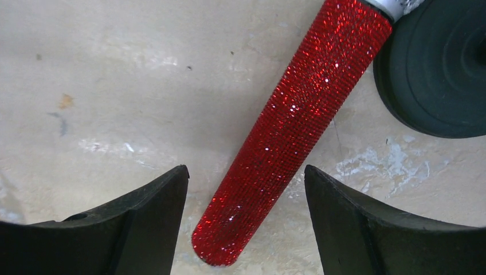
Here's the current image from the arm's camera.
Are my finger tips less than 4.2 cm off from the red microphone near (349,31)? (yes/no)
No
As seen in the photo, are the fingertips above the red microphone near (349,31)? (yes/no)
No
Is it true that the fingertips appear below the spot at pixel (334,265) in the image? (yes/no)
No
